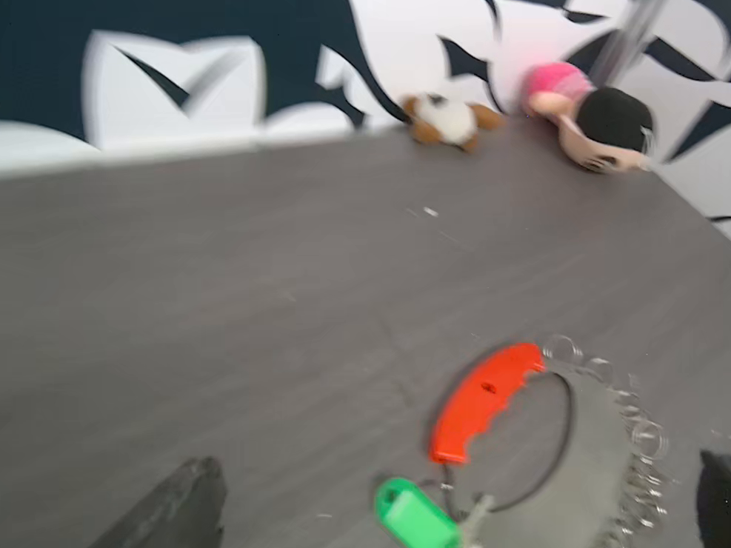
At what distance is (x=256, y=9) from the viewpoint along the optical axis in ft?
1.295

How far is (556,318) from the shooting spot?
0.399m

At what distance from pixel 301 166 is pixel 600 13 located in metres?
0.478

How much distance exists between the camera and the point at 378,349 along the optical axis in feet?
1.126

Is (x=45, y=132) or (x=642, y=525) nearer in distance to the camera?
(x=642, y=525)

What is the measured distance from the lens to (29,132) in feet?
1.270

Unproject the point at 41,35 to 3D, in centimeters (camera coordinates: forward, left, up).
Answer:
(34.6, 20.4, 14.6)

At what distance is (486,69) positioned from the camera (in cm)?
57.3

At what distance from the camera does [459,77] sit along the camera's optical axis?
0.560m

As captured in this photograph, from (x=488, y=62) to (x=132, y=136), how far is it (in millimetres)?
385

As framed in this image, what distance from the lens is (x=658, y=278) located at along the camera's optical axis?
0.471 m

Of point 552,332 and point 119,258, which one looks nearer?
point 119,258

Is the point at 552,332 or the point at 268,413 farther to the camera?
the point at 552,332

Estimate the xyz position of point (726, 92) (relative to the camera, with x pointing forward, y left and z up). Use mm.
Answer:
(575, -487, 227)

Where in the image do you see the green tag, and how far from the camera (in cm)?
[417, 523], 27.4 cm

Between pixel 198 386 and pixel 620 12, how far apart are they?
0.688m

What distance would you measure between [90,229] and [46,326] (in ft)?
0.225

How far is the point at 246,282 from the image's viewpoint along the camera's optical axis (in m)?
0.351
